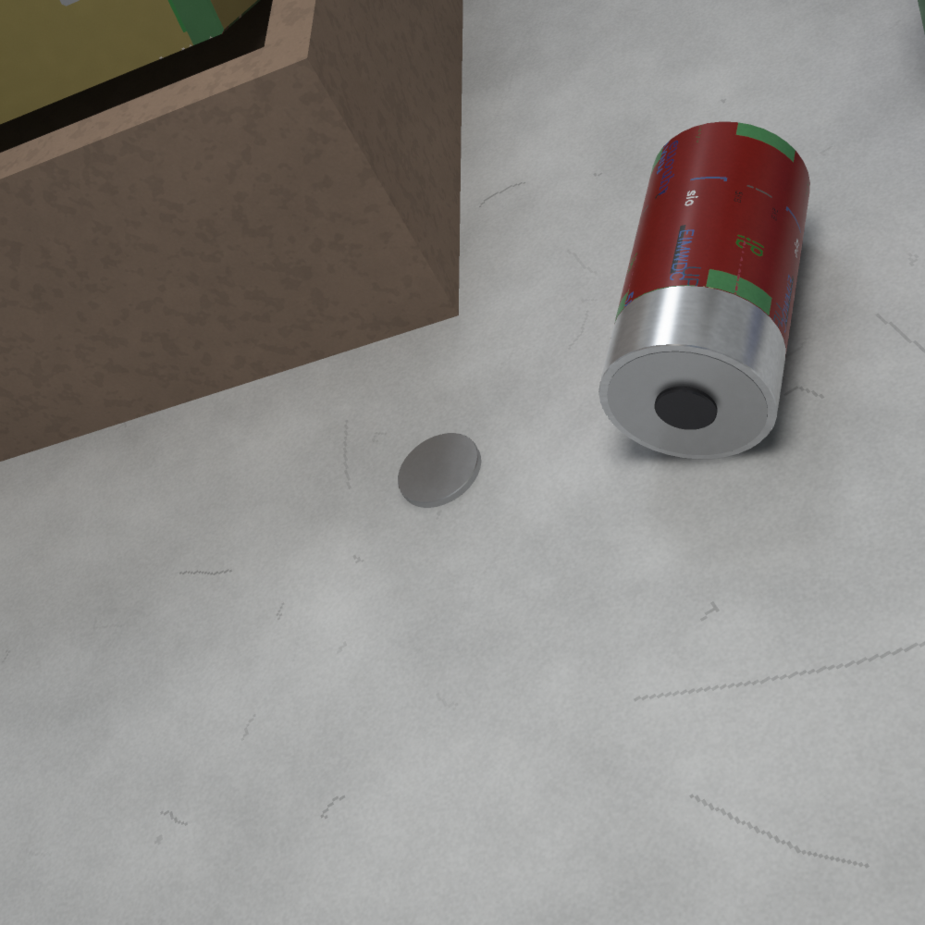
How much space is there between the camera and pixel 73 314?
33.0 cm

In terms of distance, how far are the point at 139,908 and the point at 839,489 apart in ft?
0.492

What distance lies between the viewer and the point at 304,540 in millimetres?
303

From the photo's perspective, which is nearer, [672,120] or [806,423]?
[806,423]

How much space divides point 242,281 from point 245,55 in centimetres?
5.4

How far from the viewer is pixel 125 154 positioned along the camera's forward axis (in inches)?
11.63

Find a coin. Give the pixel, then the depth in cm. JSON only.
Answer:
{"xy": [439, 470], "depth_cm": 29.6}

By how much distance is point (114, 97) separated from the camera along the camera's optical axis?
18.60 inches

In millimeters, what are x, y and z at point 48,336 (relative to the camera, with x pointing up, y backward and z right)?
(30, -335, -99)

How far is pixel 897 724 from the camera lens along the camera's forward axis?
0.221 meters

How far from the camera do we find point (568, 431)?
0.953ft

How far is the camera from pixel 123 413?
355 millimetres

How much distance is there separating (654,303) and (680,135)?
0.160ft

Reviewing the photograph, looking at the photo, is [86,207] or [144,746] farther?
[86,207]

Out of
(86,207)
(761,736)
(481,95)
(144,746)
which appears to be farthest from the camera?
(481,95)

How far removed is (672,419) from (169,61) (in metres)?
0.283

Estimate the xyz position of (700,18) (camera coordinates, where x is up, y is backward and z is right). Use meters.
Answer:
(0.116, -0.365, 0.062)

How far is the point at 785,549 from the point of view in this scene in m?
0.250
